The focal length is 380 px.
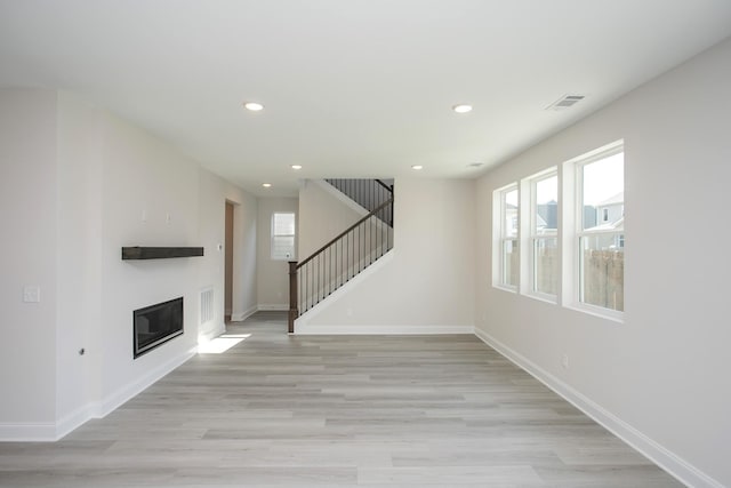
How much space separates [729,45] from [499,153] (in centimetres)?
264

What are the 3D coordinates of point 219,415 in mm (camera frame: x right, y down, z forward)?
(-1276, 1501, 3336)

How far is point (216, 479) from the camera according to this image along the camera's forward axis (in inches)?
95.0

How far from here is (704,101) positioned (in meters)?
2.31

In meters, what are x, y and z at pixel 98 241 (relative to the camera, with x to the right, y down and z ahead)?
(-2.29, -0.02, 3.26)

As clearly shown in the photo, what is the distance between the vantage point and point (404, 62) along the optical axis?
2.45 meters

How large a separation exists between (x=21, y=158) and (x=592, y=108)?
458cm

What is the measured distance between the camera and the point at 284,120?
354cm

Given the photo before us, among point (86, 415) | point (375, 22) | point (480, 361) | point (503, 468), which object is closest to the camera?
point (375, 22)

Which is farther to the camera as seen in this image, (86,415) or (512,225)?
(512,225)

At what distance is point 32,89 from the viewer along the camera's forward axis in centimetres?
291

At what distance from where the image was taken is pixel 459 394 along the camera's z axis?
3.80 metres

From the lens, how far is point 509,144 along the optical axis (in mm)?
4348

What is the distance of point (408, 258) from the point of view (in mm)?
6500

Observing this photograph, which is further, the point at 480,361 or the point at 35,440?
the point at 480,361

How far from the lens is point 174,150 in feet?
14.9

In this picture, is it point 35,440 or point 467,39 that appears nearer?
point 467,39

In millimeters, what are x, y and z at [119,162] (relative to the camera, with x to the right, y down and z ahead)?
(-2270, -748, 3512)

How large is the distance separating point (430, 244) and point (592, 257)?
3.12 m

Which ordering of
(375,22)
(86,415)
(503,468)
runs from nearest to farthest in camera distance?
(375,22) < (503,468) < (86,415)

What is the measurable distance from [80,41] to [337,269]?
19.1 ft

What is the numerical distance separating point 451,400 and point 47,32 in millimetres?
4051

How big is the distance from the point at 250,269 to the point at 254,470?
6.37m
